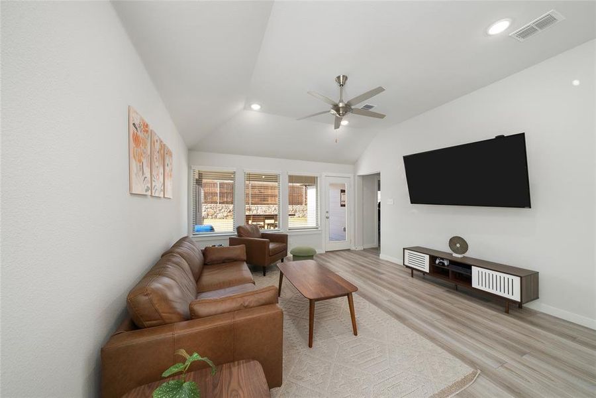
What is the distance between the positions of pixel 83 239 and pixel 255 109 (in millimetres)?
3507

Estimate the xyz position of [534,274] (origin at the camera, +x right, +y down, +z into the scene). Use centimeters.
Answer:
(290, 93, 265)

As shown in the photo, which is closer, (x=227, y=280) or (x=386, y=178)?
(x=227, y=280)

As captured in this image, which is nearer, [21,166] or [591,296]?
[21,166]

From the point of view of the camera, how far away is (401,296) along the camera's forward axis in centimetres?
316

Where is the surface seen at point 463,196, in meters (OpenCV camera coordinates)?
(2.54, -0.05, 3.34)

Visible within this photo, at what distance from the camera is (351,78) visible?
2.92 metres

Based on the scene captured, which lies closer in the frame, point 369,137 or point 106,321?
point 106,321

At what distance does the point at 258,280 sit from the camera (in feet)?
12.7

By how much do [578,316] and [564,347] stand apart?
0.71m

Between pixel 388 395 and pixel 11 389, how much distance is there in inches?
77.0

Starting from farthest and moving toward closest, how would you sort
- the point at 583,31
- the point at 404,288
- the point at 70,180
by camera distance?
the point at 404,288, the point at 583,31, the point at 70,180

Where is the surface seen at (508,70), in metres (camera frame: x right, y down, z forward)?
(2.76, -1.68, 2.85)

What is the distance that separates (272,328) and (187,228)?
3.93 metres

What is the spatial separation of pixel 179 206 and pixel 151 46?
105 inches

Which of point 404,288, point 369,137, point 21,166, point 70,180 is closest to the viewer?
point 21,166

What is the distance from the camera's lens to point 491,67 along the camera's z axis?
2.78 metres

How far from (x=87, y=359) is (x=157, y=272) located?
615mm

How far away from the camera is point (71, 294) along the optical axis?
951mm

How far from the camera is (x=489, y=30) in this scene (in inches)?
84.5

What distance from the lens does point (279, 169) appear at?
18.4 feet

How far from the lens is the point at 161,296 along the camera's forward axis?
130 centimetres

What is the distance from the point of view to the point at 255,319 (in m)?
1.35
